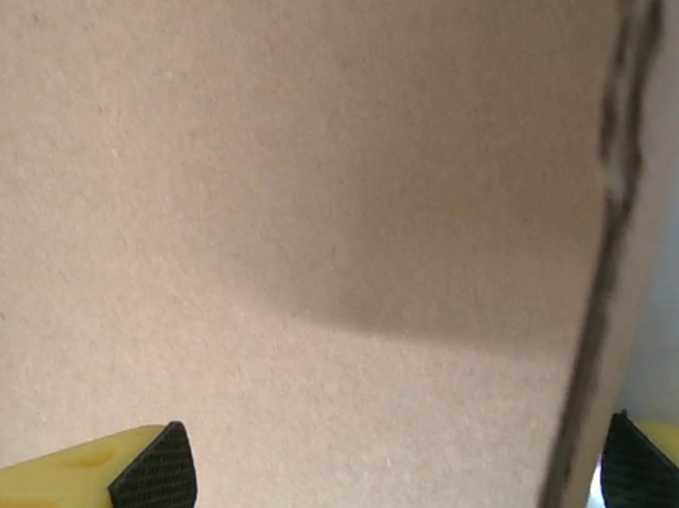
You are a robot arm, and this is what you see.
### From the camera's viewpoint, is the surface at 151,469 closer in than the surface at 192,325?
Yes.

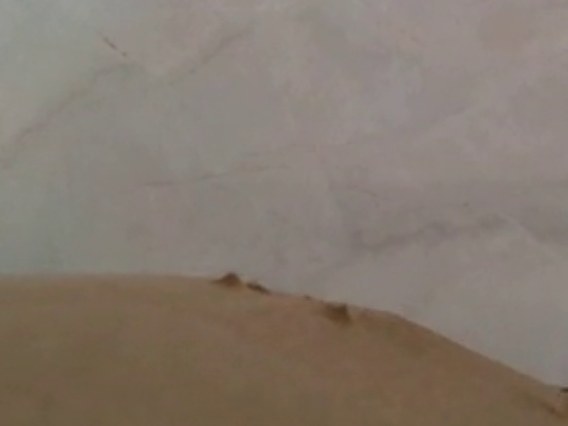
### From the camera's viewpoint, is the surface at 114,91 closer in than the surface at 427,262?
No.

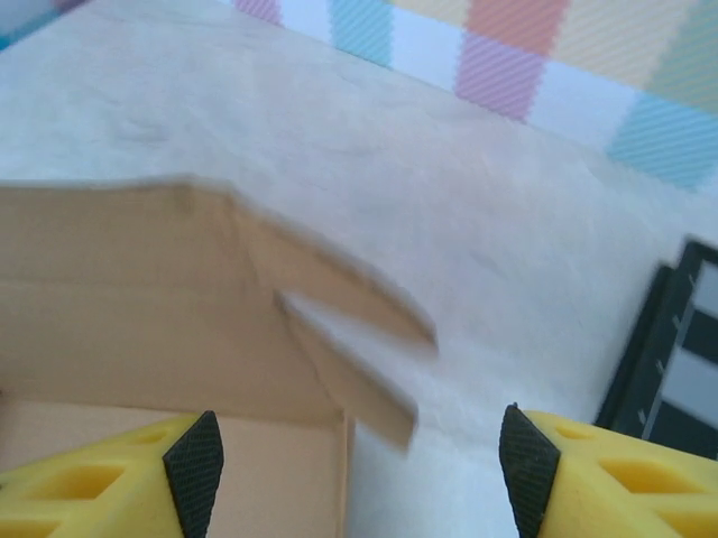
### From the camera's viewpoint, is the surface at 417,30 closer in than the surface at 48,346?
No.

